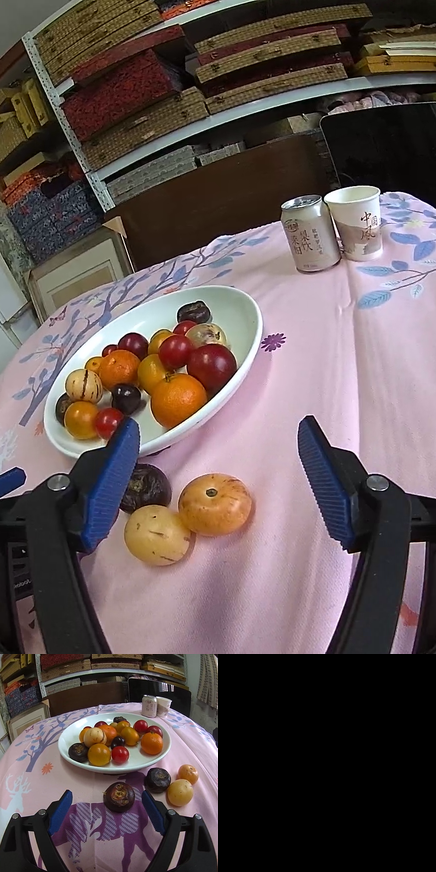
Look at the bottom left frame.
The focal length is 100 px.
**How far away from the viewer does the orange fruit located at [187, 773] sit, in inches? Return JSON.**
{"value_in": 5.1}

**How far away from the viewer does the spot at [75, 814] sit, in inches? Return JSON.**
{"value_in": 4.9}

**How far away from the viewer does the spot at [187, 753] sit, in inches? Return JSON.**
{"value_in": 7.9}

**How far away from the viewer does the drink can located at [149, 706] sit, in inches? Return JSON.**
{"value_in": 13.2}

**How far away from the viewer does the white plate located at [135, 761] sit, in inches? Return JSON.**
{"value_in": 7.2}

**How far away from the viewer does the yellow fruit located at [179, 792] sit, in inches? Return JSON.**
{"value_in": 4.3}

